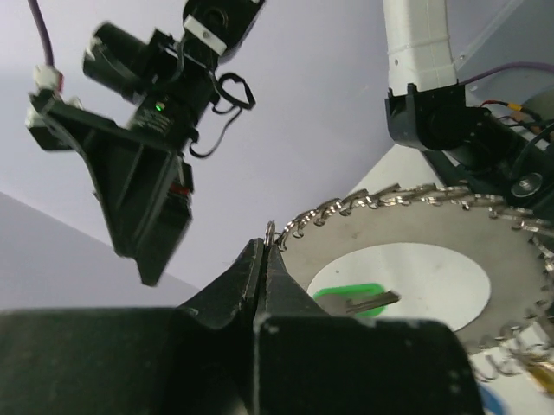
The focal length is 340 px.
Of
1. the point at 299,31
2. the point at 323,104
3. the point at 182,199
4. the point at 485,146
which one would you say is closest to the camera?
the point at 182,199

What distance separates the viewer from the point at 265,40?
2.106ft

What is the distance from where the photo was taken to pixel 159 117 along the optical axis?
0.990 feet

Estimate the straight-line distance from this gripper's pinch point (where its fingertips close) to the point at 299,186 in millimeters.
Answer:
672

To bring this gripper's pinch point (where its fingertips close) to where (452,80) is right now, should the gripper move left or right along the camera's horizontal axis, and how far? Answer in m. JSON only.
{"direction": "right", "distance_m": 0.195}

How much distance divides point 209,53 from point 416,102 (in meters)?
0.22

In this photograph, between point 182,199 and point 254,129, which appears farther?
point 254,129

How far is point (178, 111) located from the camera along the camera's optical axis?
0.31m

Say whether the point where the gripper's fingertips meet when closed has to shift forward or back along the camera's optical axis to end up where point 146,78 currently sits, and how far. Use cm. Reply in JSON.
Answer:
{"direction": "forward", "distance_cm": 15.6}

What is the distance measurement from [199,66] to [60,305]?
2.297 ft

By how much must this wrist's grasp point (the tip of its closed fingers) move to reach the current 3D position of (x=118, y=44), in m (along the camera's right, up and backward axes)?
(-0.134, 0.165, -0.150)

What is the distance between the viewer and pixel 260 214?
0.87m

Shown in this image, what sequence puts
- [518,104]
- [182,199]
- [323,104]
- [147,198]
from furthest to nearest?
[323,104] > [518,104] > [182,199] > [147,198]

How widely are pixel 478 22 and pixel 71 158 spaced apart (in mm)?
909

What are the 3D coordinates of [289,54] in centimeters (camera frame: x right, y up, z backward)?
(2.8, 30.2, -65.4)

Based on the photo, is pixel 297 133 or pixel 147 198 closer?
pixel 147 198

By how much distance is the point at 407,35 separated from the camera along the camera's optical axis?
0.36 m

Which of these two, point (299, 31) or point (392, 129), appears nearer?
point (392, 129)

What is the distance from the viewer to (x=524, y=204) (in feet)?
1.17

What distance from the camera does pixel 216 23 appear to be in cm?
30.5

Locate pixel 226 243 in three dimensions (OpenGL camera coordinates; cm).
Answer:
(-13.3, -8.7, -92.8)

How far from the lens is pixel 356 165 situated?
0.77m

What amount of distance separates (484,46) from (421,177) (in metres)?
0.27

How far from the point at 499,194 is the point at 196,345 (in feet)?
1.45

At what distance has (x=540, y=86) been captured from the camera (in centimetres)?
43.0

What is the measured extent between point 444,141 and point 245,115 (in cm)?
45.4

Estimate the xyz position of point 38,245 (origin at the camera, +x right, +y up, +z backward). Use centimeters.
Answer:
(-58.1, -8.5, -82.6)
